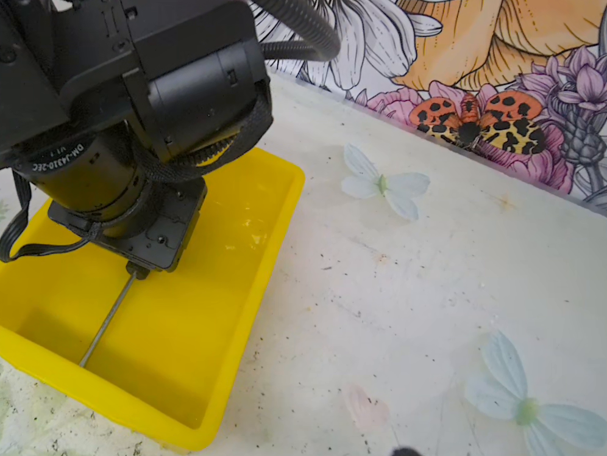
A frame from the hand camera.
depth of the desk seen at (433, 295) 44.4 cm
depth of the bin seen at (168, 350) 31.1 cm
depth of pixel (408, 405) 36.5 cm
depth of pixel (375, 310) 41.0 cm
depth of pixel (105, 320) 30.5 cm
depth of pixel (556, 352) 45.0 cm
